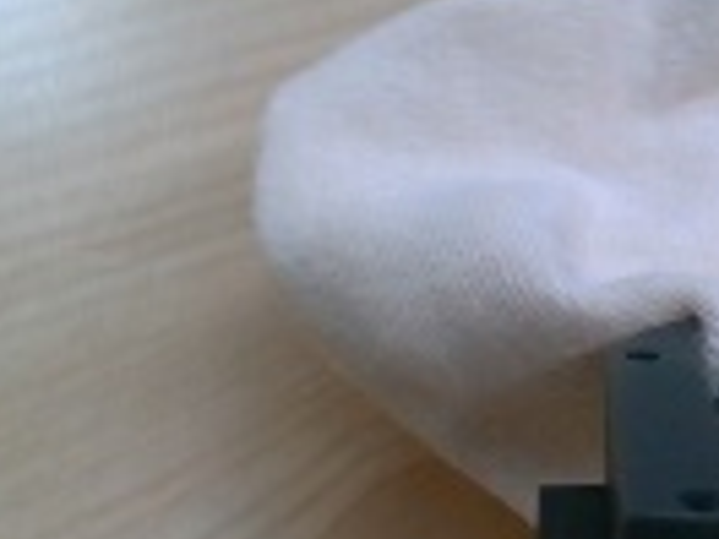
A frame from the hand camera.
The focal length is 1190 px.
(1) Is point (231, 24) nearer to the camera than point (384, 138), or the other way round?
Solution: Point (384, 138).
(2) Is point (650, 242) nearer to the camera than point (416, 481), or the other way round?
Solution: Point (650, 242).
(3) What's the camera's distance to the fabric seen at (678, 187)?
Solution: 11.6 centimeters.
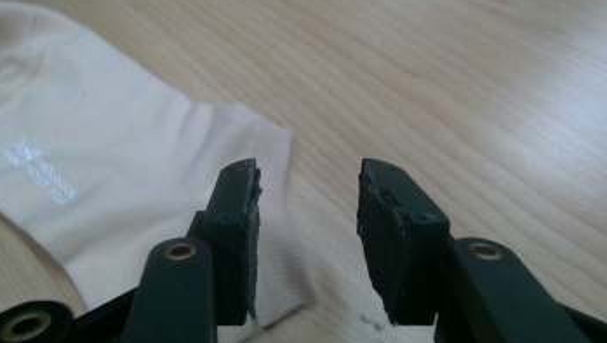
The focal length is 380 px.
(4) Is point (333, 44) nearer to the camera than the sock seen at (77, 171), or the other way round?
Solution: The sock seen at (77, 171).
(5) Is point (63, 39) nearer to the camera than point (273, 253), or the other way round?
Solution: Point (273, 253).
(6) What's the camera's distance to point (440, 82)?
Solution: 18.8 centimeters.
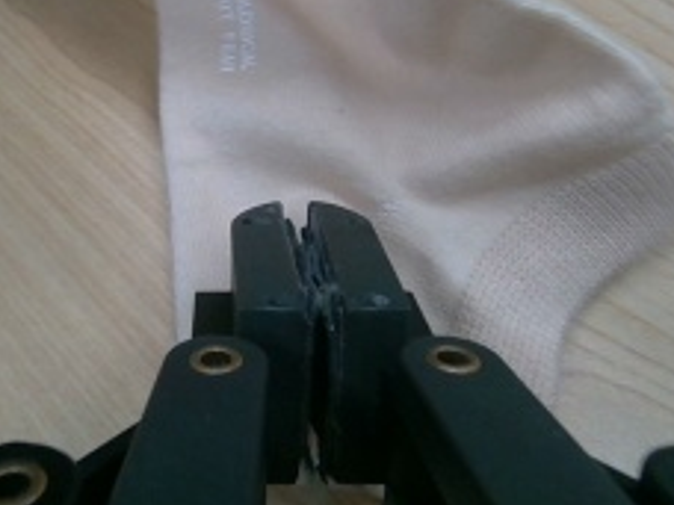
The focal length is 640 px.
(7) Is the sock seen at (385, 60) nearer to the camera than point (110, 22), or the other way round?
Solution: The sock seen at (385, 60).
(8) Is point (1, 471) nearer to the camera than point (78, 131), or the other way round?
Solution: Point (1, 471).
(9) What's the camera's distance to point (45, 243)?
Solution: 11.9 centimeters.
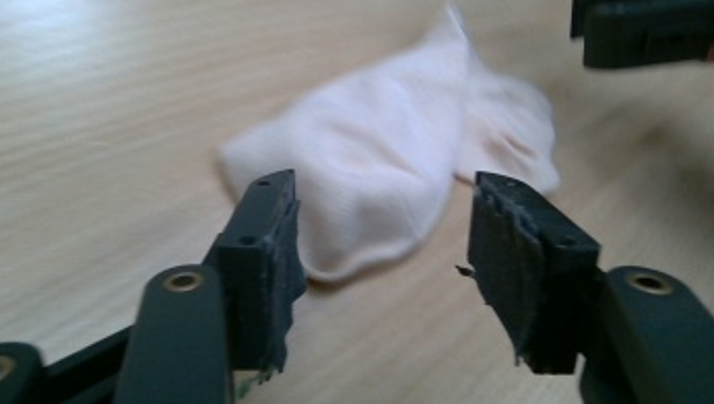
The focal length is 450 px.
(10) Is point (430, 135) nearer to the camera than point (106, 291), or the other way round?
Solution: Point (106, 291).
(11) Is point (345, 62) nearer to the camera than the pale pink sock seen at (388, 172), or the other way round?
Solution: The pale pink sock seen at (388, 172).
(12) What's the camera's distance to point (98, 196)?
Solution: 12.1 centimeters.
